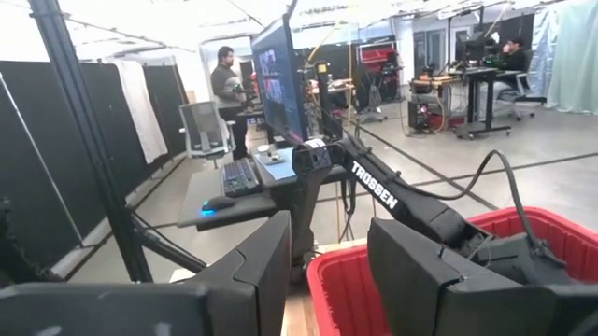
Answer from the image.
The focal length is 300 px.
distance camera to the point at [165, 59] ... 4.83 metres
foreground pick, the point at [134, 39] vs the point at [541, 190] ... the point at [541, 190]
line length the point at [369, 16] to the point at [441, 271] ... 5.97 metres
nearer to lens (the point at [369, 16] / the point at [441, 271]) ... the point at [441, 271]
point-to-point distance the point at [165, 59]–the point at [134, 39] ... 0.52 metres
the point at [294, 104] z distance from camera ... 0.96 metres
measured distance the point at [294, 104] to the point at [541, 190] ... 2.90 metres
